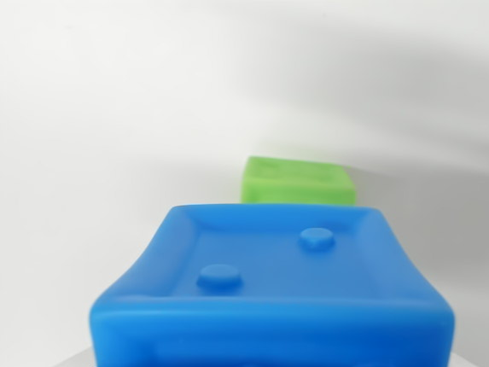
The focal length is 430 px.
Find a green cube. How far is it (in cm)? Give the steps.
Pixel: (271, 181)
Opposite edges: (243, 179), (352, 181)
Apparent size = sqrt((352 - 243)^2 + (181 - 179)^2) = 109 px
Physical size: about 5.4 cm
Depth = focal length * physical size / apparent size = 430 * 5.4 / 109 = 21.3 cm
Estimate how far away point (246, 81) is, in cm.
23.1
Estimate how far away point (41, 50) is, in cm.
22.8
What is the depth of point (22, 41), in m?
0.227
